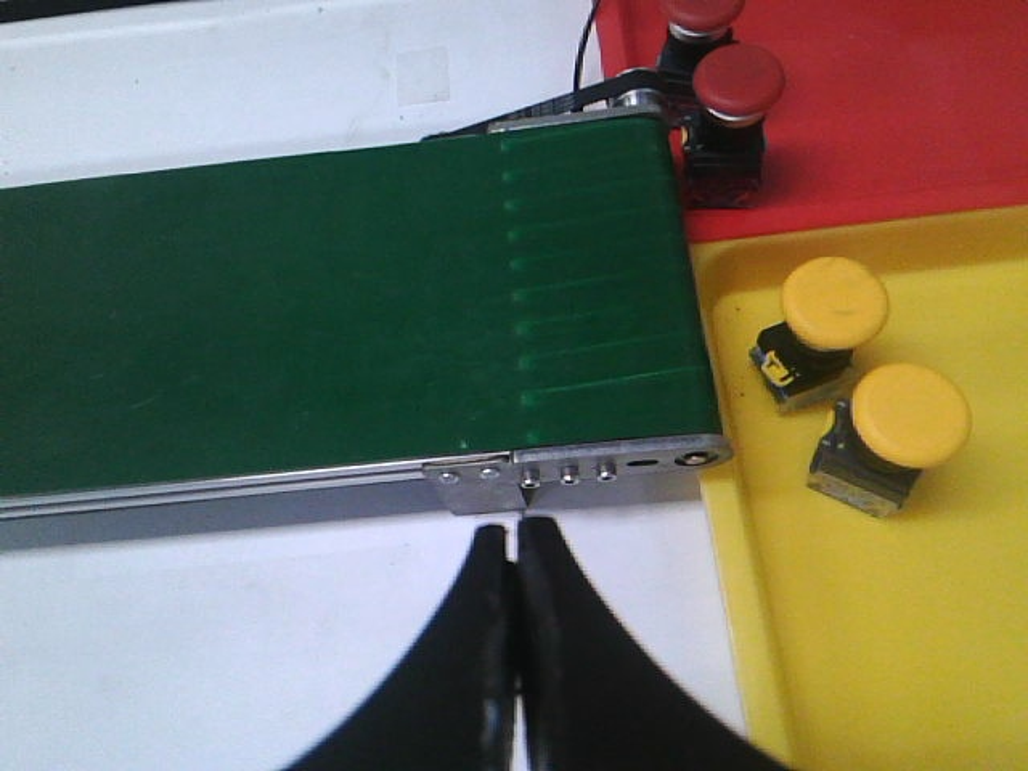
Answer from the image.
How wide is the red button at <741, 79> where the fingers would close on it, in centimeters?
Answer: Maybe 3.7 centimeters.
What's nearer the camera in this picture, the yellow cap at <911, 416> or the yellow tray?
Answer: The yellow cap, I think.
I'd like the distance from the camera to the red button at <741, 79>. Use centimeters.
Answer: Around 33.4 centimeters.
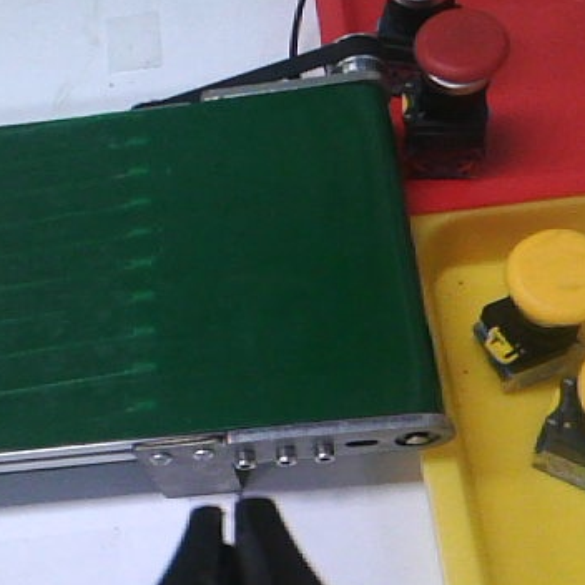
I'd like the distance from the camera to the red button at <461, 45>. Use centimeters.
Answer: Around 33.4 centimeters.
